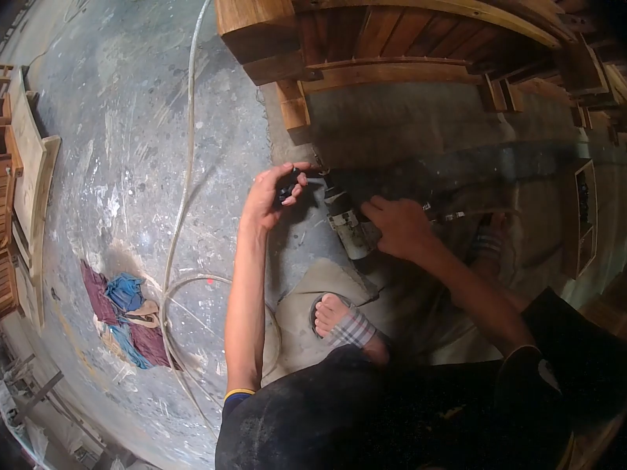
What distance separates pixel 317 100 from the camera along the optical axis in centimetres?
40.8

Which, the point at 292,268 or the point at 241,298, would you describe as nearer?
the point at 241,298

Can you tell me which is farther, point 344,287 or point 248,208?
point 344,287

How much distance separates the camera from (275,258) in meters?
0.49

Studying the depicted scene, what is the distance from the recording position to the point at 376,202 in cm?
37.6

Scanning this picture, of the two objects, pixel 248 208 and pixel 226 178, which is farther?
pixel 226 178

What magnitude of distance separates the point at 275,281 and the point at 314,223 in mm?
151

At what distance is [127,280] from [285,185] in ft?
1.69

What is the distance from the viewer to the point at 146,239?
0.49 m

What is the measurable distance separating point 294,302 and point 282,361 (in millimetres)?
180

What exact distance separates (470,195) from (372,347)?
0.38m

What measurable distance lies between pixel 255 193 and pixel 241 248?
91 mm

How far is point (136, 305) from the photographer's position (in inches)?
19.92

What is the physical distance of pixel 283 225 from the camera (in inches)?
18.78

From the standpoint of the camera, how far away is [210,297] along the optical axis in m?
0.52

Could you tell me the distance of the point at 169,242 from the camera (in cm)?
48.3

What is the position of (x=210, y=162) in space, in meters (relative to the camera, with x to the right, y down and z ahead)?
(-0.210, -0.150, 0.447)

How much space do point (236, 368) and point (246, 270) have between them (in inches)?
6.34

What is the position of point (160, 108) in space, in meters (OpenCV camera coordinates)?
(-0.347, -0.292, 0.412)

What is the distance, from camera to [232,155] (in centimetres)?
44.5

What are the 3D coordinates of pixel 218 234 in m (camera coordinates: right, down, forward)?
(-0.200, -0.001, 0.482)
